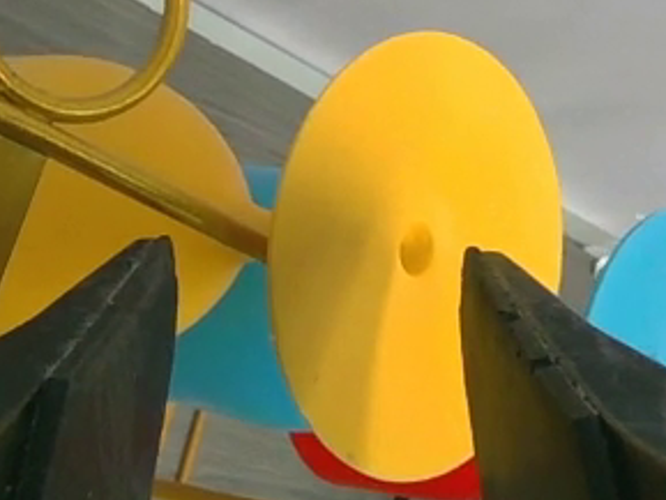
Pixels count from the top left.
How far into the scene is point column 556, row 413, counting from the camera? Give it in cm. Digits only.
8.8

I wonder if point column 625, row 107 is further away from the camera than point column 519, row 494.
Yep

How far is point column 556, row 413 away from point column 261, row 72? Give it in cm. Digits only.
52.9

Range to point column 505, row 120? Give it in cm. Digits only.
18.2

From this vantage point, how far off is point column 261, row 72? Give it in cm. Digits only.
59.9

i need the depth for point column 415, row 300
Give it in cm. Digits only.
16.8

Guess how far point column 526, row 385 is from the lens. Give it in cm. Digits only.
9.9

